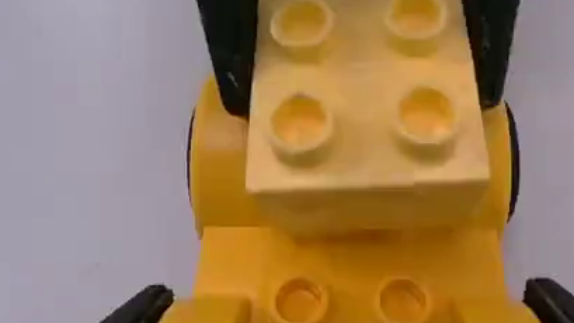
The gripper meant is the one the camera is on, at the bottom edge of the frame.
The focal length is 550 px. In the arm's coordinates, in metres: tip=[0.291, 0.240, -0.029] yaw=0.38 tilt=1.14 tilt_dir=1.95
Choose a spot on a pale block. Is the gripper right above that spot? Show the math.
Pale block: pixel (364, 84)
Where the gripper would land: (352, 313)
Offset right in the picture ≈ 0.002 m
Offset up in the picture ≈ 0.023 m
Picture right, in the arm's axes = (cos(yaw), sin(yaw)) = (cos(0.38), sin(0.38)) = (0.929, 0.371)
Picture up, in the arm's axes = (-sin(yaw), cos(yaw)) = (-0.371, 0.929)
Move = offset right × picture right + offset up × picture up = 0.002 × (0.929, 0.371) + 0.023 × (-0.371, 0.929) = (-0.007, 0.022) m
Target = tip + move = (0.291, 0.240) + (-0.007, 0.022) = (0.284, 0.262) m
Distance to move = √((-0.007)² + 0.022²) = 0.023 m
Lined up (within 0.02 m)? 0.023 ≥ 0.02, so no
